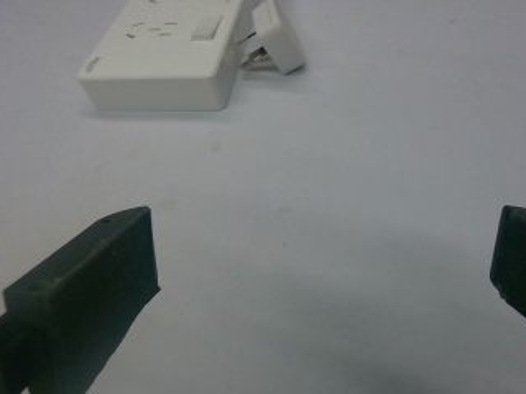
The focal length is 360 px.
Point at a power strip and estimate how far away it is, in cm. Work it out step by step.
Location: (165, 61)
Opposite edges: (91, 55), (242, 55)
Size in pixels = 242 - 91 = 151 px
True size ~ 9.3 cm
Depth = focal length * true size / size in pixels = 360 * 9.3 / 151 = 22.2 cm
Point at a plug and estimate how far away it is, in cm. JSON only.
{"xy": [280, 51], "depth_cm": 21.0}
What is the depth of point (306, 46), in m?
0.246
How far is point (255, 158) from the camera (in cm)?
18.8
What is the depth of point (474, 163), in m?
0.173
